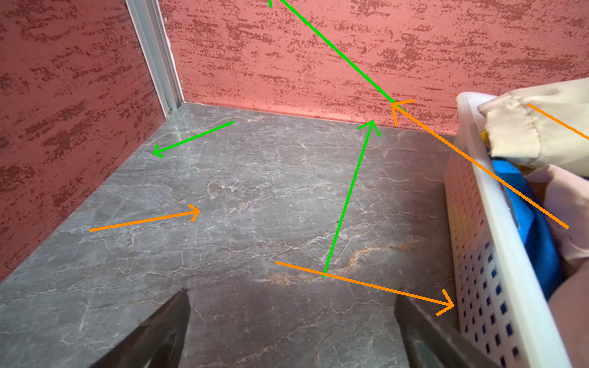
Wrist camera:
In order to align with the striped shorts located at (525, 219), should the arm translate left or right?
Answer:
Right.
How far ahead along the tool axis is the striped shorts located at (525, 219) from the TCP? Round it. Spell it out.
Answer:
Four centimetres.
